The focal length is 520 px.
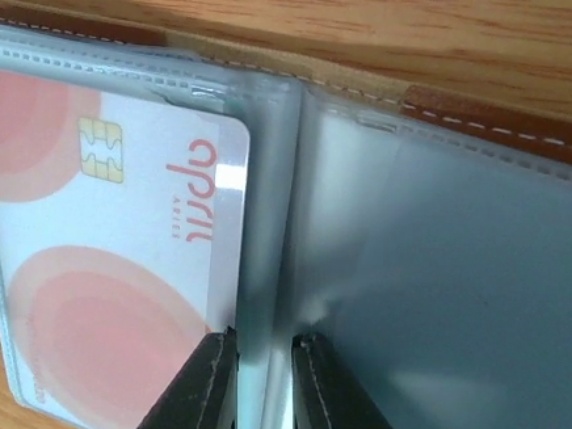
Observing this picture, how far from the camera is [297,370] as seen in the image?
8.4 centimetres

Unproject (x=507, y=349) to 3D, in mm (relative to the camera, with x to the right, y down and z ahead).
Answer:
(33, 20, 79)

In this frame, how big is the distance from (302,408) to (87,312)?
0.170 ft

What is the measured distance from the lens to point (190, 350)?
0.10m

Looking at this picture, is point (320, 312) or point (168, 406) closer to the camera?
point (168, 406)

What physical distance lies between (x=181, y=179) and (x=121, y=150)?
1.2 cm

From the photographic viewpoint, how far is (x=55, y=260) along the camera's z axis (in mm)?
103

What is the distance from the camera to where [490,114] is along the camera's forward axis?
0.07 metres

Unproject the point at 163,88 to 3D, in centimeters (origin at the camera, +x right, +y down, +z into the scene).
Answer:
(-1.9, -2.0, 7.8)

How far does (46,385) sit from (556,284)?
0.366 ft

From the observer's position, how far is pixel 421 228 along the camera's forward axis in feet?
0.25

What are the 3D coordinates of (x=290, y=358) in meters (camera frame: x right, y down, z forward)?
(0.001, 0.027, 0.098)

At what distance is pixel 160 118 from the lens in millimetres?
80

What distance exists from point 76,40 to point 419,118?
0.06 metres

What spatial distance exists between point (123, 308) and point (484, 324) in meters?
0.07

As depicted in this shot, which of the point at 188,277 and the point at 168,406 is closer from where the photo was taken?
the point at 168,406

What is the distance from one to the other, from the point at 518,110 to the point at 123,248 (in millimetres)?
69

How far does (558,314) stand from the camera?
0.244 feet

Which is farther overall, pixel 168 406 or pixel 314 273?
pixel 314 273

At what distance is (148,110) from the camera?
8.0cm

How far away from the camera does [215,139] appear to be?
7.8cm
